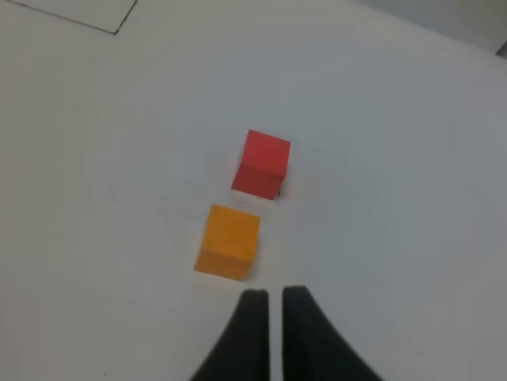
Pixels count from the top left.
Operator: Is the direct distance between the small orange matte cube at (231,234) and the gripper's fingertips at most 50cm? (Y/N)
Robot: Y
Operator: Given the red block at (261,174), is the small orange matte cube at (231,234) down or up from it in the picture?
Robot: down
